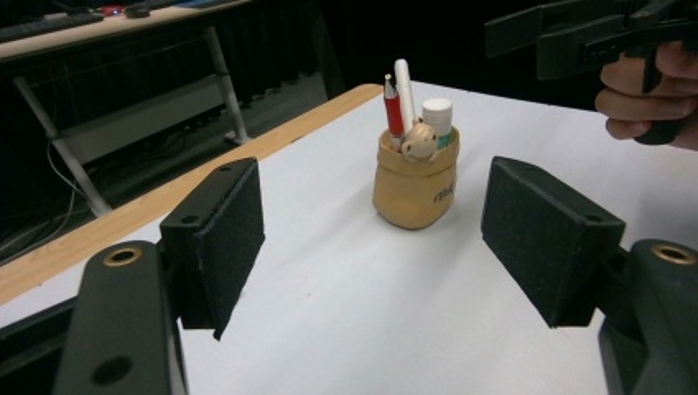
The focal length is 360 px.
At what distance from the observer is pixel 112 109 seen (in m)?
1.827

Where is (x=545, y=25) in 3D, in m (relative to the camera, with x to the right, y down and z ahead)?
(0.140, -0.123, 0.253)

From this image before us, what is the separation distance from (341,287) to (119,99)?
6.651 ft

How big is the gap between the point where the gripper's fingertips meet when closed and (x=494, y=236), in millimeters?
44

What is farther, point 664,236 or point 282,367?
point 664,236

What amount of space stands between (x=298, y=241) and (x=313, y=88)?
244.2cm

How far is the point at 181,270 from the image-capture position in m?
0.074

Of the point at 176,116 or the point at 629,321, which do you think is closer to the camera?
the point at 629,321

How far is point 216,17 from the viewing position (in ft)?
3.842

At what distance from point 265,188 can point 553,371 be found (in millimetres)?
327

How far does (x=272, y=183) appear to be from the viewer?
43.2 centimetres

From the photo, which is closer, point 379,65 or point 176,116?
point 379,65

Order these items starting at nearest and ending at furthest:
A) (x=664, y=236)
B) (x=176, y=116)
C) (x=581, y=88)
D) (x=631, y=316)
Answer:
(x=631, y=316), (x=664, y=236), (x=581, y=88), (x=176, y=116)

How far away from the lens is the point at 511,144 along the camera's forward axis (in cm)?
44.4

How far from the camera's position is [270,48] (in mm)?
2477

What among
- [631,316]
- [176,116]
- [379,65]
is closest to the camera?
[631,316]

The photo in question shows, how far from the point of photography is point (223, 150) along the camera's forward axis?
1971 millimetres

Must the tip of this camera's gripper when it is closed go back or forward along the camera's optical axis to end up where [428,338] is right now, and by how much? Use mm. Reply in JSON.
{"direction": "forward", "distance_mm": 141}

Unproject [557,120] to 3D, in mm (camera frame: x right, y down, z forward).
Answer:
(282, -105, 481)

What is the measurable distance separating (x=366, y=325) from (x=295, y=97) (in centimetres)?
240.3

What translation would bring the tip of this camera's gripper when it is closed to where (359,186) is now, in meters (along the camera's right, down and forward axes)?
(0.008, -0.009, 0.300)

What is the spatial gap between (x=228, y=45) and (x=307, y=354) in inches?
93.83

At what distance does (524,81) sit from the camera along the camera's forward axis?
943 mm

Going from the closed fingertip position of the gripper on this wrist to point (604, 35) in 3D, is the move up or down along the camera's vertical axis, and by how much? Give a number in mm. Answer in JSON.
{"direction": "up", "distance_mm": 78}

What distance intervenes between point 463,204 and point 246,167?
0.297 meters

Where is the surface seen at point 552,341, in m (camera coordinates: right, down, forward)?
(0.135, 0.095, 0.235)

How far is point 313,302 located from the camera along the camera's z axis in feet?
0.936
